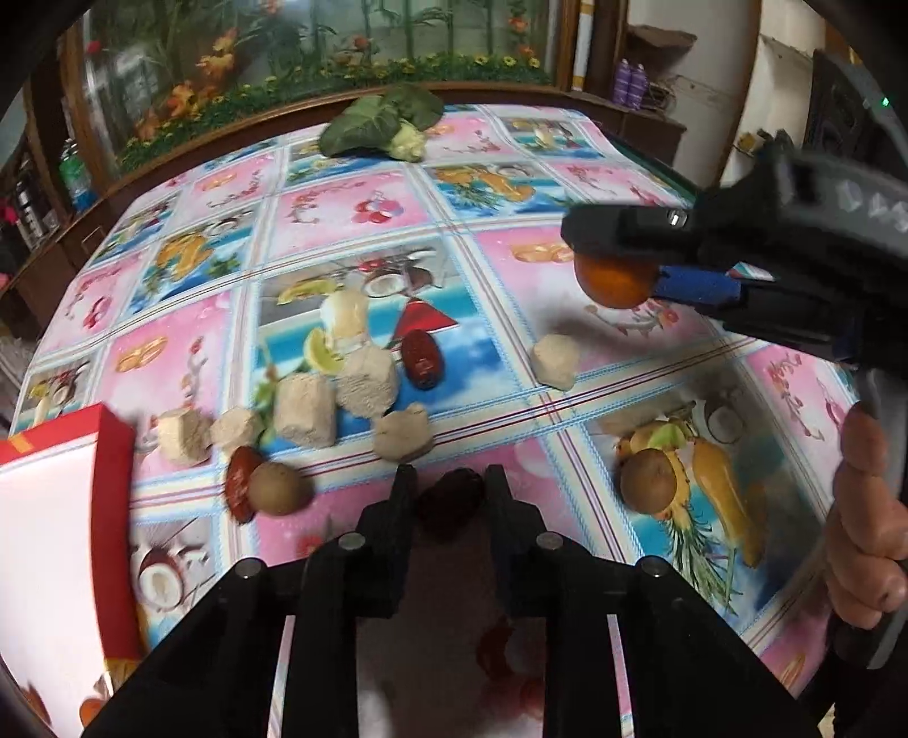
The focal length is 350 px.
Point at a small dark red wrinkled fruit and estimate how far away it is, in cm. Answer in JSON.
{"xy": [424, 365], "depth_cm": 14.5}
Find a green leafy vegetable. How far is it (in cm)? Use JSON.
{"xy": [367, 124], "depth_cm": 29.0}
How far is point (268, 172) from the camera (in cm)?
32.2
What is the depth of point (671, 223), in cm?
7.0
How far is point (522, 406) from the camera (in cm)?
15.1
